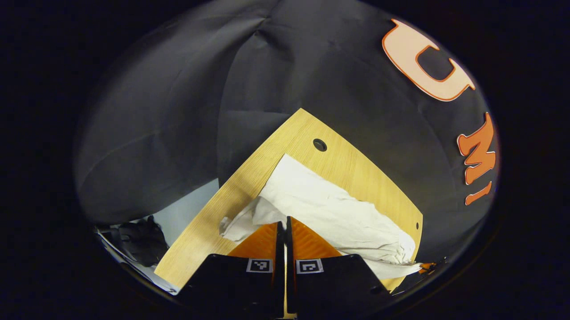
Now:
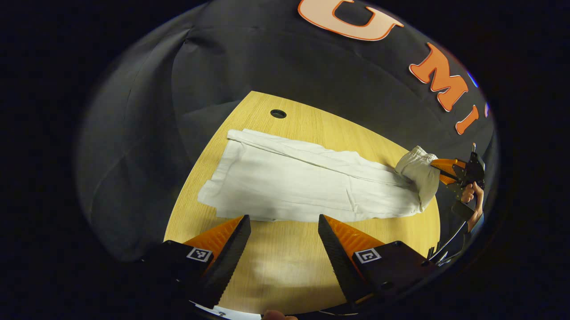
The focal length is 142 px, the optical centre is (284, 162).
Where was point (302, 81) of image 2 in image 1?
[356, 119]
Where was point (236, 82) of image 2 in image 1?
[291, 96]
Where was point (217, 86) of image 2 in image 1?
[271, 94]
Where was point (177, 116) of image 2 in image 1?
[220, 112]
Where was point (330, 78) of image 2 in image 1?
[382, 126]
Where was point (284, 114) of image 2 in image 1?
[325, 147]
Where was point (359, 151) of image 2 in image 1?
[376, 202]
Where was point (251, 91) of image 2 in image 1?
[300, 109]
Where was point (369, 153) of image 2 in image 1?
[383, 205]
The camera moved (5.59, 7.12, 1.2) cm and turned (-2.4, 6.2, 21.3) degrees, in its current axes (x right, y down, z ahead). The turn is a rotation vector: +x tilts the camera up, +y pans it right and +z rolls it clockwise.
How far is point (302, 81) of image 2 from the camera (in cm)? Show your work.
Same point in image 1: (356, 119)
Lens distortion: too large to triangulate
Estimated depth ≈ 43.6 cm
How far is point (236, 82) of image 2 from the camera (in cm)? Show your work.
Same point in image 1: (291, 96)
Lens distortion: too large to triangulate
Estimated depth ≈ 44.2 cm
